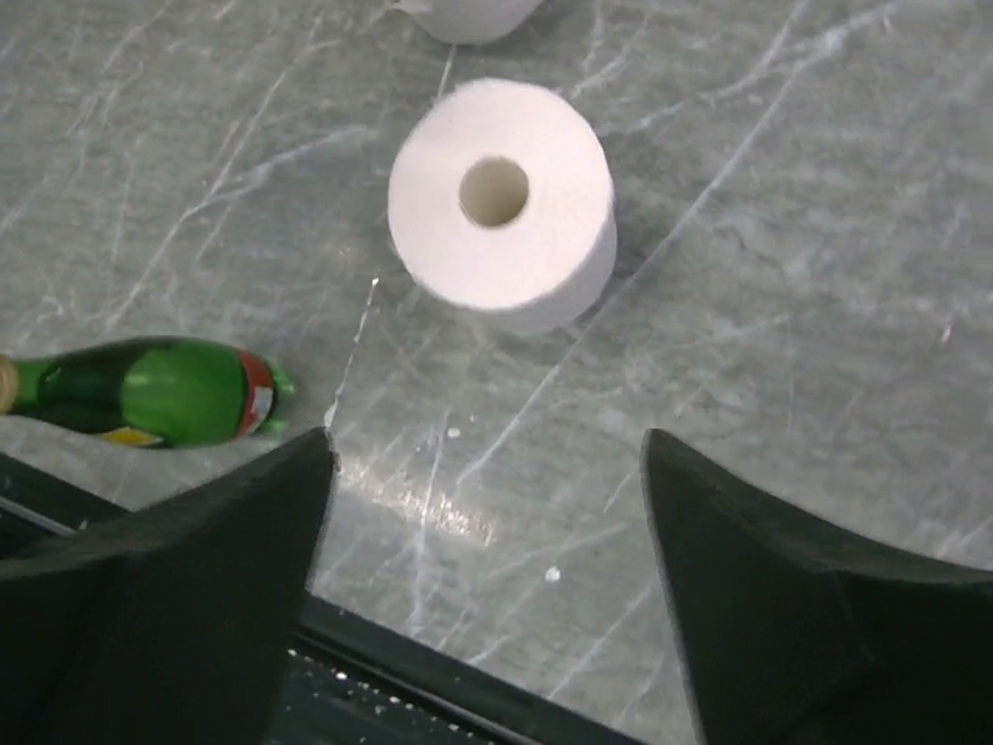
In this frame rotated by 180 degrees, is the white roll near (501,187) to the right or left of the green bottle near (160,391)? Answer in JSON. Answer: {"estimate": "left"}
Which direction should the green bottle near (160,391) be nudged, left or right, to bring it sideways toward the white roll in the picture? Answer in JSON. Answer: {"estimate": "right"}
